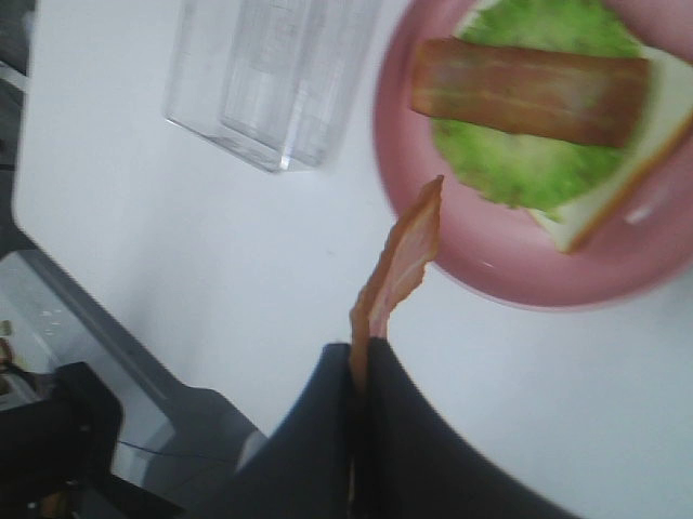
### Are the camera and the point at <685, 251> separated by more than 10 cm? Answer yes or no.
Yes.

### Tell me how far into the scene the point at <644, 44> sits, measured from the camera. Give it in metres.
0.262

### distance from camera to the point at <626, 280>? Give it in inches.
10.8

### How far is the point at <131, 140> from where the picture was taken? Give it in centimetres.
55.3

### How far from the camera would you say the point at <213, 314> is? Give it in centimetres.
49.5

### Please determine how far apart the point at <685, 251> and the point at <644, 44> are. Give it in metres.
0.101

